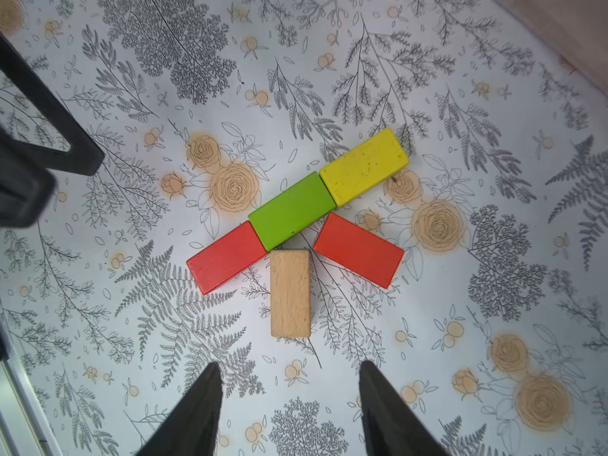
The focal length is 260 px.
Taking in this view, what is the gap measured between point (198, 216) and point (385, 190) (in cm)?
16.1

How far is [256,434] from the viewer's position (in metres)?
0.21

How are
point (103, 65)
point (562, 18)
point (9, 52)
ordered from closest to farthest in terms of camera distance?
point (9, 52), point (562, 18), point (103, 65)

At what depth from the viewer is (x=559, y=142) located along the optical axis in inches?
8.55

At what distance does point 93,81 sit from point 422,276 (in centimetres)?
33.8

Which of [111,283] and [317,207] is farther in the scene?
[111,283]

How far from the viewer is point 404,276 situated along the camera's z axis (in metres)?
0.21

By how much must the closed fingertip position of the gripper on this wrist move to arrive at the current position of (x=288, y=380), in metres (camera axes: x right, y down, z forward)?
(-0.008, 0.067, 0.117)

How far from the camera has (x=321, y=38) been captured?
225 mm

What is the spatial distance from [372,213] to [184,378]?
208 millimetres

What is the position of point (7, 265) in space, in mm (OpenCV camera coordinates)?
(-279, 33, 220)

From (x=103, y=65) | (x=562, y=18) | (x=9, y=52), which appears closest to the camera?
(x=9, y=52)

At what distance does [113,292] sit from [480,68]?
1.188ft

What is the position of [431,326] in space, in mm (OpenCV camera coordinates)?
(102, 74, 212)

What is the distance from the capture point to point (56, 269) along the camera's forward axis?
0.721 feet

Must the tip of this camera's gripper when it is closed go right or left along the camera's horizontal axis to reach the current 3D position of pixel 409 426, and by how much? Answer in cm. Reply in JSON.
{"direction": "right", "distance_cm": 3.3}

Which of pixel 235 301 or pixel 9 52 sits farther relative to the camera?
pixel 235 301

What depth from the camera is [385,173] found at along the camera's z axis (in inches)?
7.43

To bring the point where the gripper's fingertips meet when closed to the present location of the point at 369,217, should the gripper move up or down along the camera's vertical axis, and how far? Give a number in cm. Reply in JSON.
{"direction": "up", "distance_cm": 5.9}

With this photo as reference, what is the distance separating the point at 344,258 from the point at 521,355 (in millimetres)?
158

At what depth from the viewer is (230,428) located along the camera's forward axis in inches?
8.26

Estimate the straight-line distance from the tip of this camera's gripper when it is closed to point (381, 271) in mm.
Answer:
112

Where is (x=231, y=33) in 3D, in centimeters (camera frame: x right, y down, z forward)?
(-6.6, -16.4, 22.7)

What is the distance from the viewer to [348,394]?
210 mm

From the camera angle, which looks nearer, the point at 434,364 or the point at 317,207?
the point at 317,207

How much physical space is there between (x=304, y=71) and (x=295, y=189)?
0.350 feet

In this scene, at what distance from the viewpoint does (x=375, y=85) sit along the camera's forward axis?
0.22m
